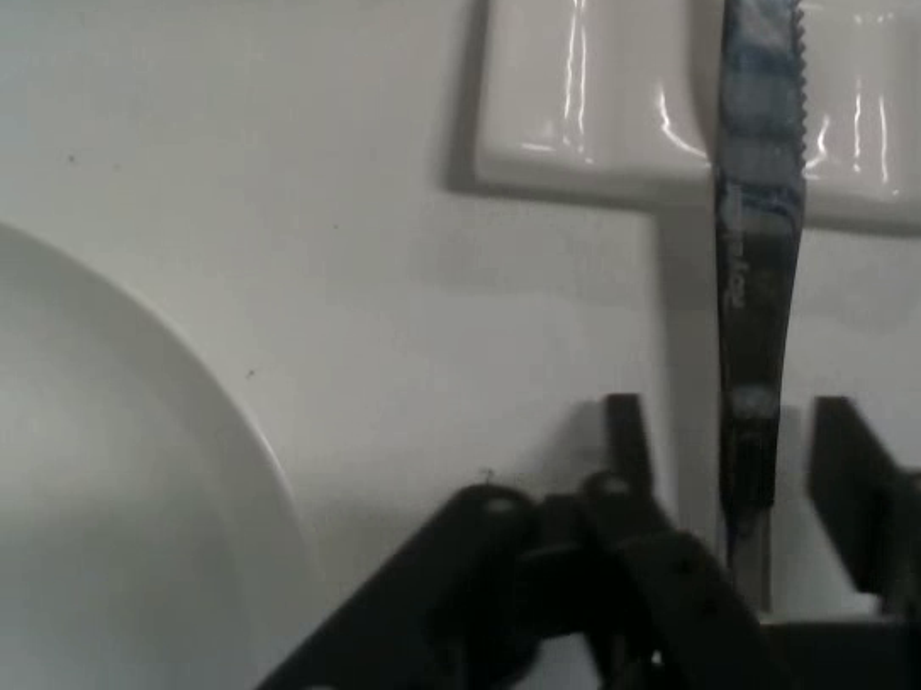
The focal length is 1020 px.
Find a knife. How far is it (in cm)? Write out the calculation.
Position in the image: (764, 100)
Endpoints: (716, 242), (798, 242)
Apparent size = 798 - 716 = 82 px
Physical size: about 1.6 cm
Depth = focal length * physical size / apparent size = 1020 * 1.6 / 82 = 19.9 cm
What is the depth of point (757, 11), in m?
0.202
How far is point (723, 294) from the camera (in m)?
0.209
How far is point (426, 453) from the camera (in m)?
0.208
